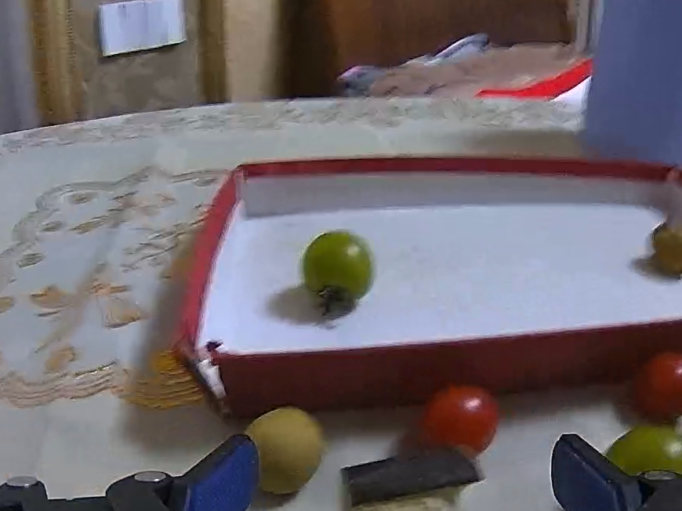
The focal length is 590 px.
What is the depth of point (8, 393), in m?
0.21
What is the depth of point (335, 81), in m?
1.23
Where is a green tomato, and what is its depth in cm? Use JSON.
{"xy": [655, 451], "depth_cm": 16.3}
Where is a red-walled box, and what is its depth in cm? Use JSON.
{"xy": [491, 367], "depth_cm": 21.1}
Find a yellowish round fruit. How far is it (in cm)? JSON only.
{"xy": [287, 449], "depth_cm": 17.4}
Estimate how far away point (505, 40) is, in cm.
195.5
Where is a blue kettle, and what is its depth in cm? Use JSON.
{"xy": [671, 57], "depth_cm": 46.7}
